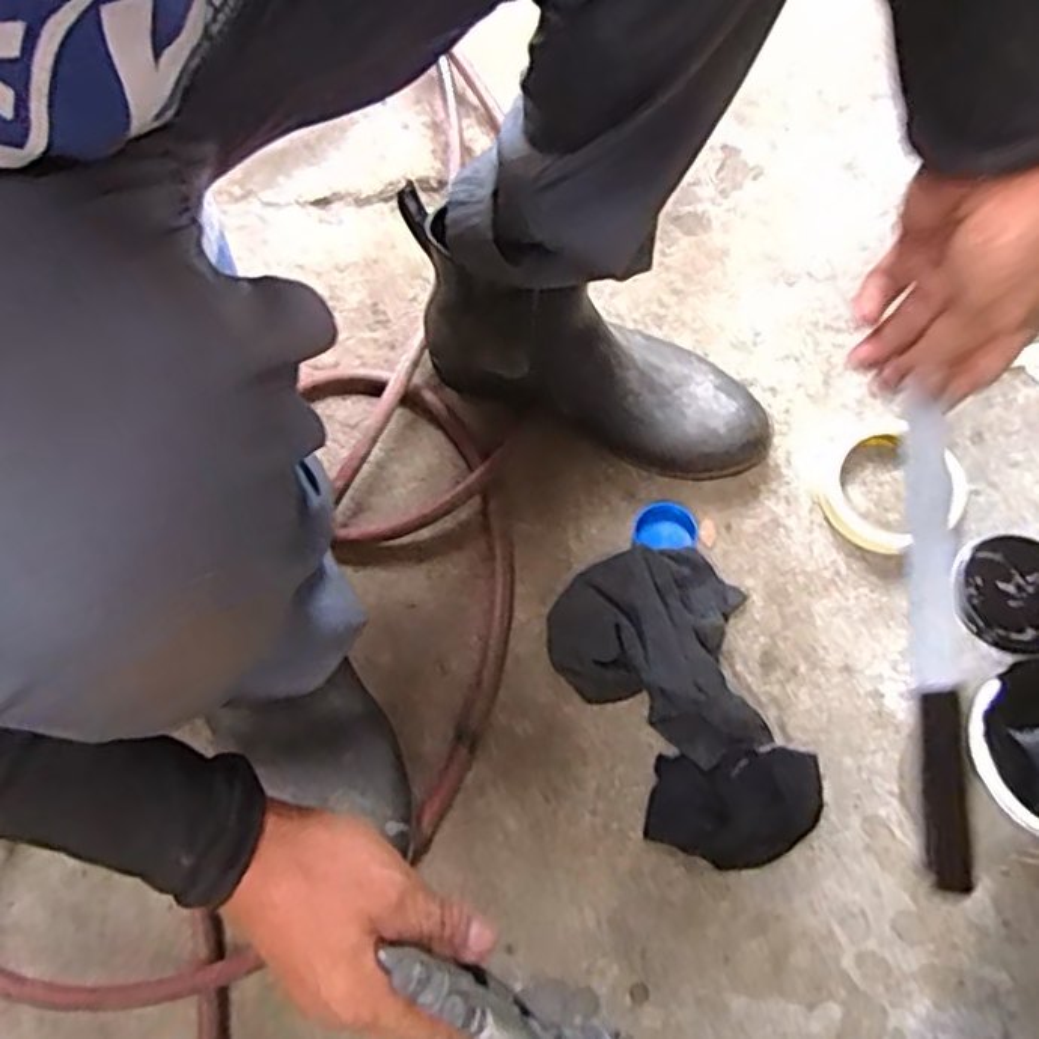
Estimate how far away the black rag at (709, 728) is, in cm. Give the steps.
Edges: (609, 556), (773, 861)
Physical size ≈ 22.9 cm
Size in pixels = √((773 - 609)² + (861 - 556)²) = 346 px
Focal length ≈ 880 px
Depth = focal length × physical size / size in pixels = 880 × 22.9 / 346 = 58.2 cm
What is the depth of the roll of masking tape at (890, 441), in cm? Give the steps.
Edges: (813, 490), (969, 490)
Physical size ≈ 11.4 cm
Size in pixels = 969 - 813 = 156 px
Depth = focal length × physical size / size in pixels = 880 × 11.4 / 156 = 64.3 cm
